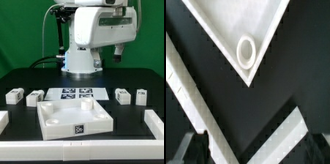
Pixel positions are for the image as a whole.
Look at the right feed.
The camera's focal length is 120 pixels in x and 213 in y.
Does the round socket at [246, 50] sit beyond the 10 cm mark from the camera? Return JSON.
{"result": true}
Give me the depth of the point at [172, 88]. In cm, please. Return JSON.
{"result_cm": 21.4}
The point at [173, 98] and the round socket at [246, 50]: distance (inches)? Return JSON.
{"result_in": 6.5}
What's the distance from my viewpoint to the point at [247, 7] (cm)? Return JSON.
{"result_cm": 20.8}
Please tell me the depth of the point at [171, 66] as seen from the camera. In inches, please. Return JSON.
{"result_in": 8.2}
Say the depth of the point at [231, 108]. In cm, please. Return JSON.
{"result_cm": 24.6}
